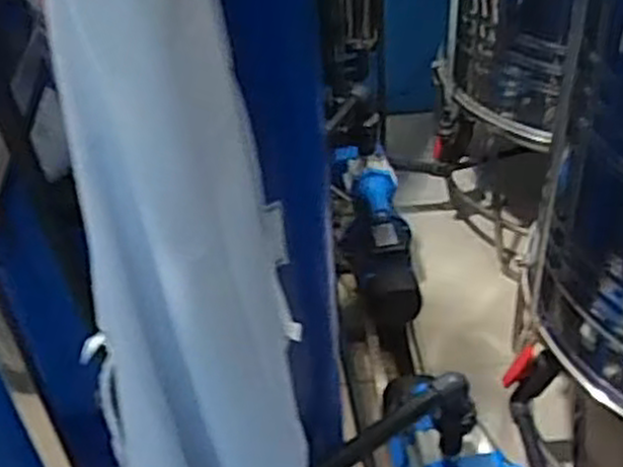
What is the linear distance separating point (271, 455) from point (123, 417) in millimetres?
171

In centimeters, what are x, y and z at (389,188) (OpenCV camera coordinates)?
(17.5, -10.0, 177.2)

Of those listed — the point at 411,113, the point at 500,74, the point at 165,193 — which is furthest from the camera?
the point at 411,113

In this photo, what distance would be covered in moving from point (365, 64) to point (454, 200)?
0.482 meters

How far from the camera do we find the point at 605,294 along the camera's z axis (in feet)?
4.093

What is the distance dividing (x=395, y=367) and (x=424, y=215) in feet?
1.715

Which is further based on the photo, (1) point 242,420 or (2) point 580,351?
(2) point 580,351

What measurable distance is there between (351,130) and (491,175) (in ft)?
1.850

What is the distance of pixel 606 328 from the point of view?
128.2 cm

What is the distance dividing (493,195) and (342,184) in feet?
1.819

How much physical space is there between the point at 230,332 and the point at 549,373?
3.184 feet

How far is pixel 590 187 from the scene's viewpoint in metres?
1.239

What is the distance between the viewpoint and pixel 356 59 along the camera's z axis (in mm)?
1995

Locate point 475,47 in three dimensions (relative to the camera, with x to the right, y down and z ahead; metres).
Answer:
(0.374, -0.425, 1.793)

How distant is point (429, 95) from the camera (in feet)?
8.007

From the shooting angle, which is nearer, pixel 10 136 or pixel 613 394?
pixel 10 136

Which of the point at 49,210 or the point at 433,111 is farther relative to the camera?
the point at 433,111

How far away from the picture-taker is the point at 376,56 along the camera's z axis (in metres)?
1.982

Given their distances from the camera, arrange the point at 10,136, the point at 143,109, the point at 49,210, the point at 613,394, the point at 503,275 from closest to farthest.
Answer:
the point at 143,109, the point at 10,136, the point at 49,210, the point at 613,394, the point at 503,275

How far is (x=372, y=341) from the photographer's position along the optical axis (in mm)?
1803

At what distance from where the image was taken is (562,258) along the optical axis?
127.1cm

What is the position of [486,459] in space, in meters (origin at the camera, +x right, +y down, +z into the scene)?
(0.274, 0.354, 1.226)

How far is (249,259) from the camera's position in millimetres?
659
